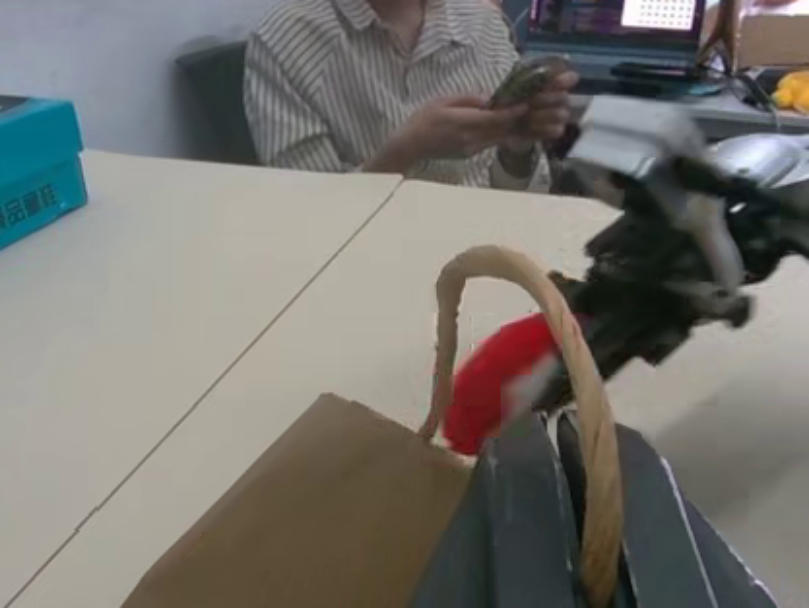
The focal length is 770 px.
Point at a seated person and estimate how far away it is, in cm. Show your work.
Position in the image: (414, 65)
Opposite edges: (255, 27), (517, 53)
Apparent size = √((517 − 255)² + (53 − 27)²) = 263 px
Actual size ≈ 34.7 cm
Depth = focal length × actual size / apparent size = 770 × 34.7 / 263 = 101.6 cm
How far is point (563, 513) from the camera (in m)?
0.070
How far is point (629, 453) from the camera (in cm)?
7.9
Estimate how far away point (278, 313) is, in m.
0.556
